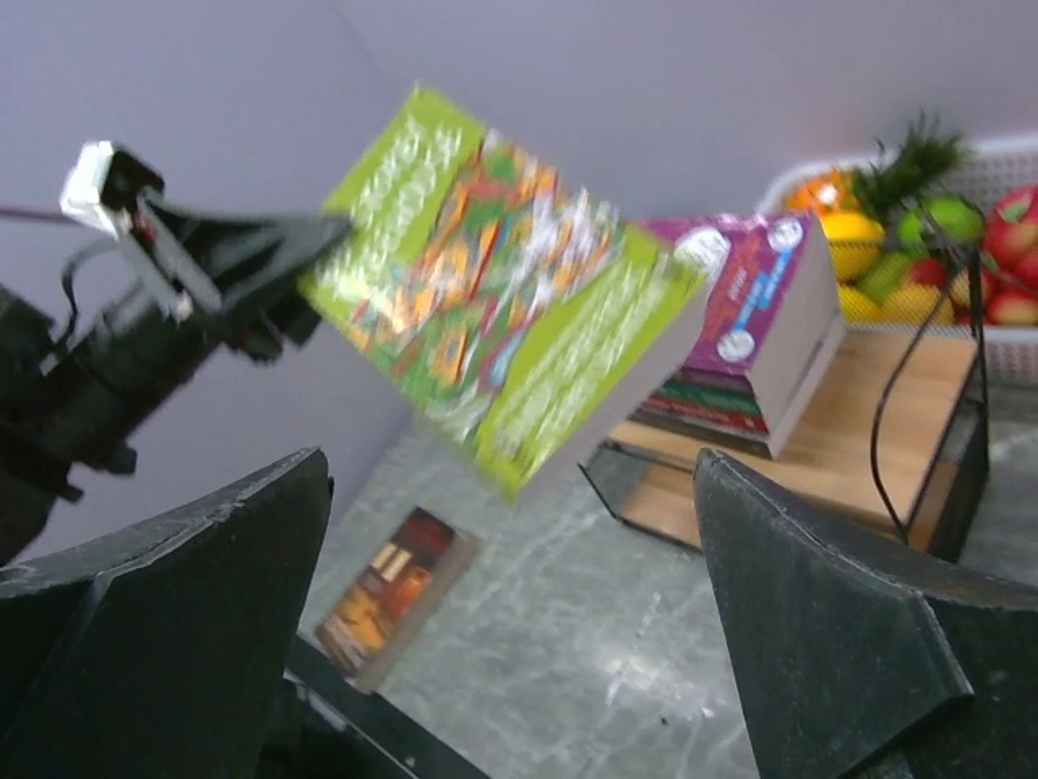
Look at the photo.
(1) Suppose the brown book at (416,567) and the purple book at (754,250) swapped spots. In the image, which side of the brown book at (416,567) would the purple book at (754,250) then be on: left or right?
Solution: left
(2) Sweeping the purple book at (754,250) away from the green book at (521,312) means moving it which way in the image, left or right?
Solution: right
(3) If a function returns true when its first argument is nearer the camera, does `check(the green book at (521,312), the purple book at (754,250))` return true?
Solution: yes
